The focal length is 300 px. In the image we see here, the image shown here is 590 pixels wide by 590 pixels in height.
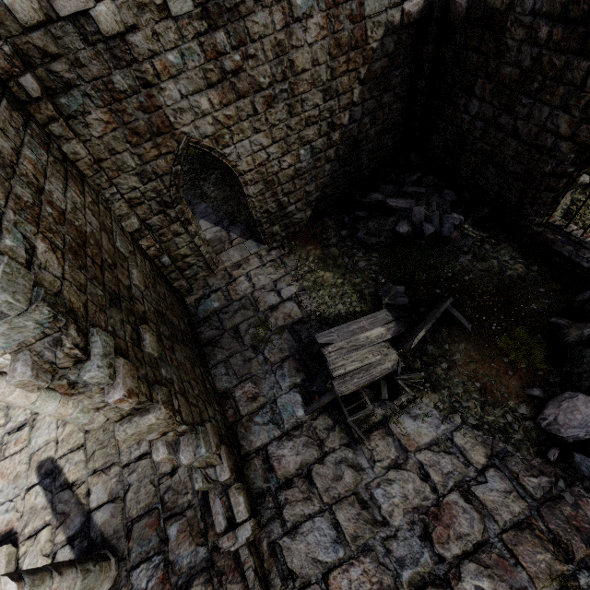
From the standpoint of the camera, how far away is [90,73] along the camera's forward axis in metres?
5.42

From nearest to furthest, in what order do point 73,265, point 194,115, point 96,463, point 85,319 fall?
point 85,319
point 73,265
point 194,115
point 96,463

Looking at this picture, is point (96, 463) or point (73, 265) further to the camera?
point (96, 463)

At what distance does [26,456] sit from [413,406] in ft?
33.2

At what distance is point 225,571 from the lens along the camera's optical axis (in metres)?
5.68

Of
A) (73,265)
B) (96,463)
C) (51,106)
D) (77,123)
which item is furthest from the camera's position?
(96,463)

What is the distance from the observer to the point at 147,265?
7516 mm

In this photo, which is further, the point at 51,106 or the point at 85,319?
the point at 51,106

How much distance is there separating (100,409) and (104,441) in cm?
466

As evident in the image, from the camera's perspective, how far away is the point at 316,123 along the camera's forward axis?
7953 mm

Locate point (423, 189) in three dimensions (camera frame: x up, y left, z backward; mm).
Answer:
(3195, -3893, -8930)

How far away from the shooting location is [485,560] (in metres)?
5.03

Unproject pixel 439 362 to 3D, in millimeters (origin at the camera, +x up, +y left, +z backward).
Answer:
(-1603, -3414, -6980)

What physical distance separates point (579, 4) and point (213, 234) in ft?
34.2

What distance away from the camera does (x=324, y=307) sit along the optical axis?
28.0 feet

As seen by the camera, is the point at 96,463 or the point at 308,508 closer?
the point at 308,508

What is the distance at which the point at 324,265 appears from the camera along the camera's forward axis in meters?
9.31

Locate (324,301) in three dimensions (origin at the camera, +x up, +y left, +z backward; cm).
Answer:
(-20, -88, -862)

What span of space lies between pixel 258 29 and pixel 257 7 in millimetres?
311

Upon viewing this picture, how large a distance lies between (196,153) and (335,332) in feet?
42.8

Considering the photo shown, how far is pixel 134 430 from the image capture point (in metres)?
4.37

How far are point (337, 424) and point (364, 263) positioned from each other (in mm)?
4640

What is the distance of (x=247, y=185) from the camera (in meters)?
8.33
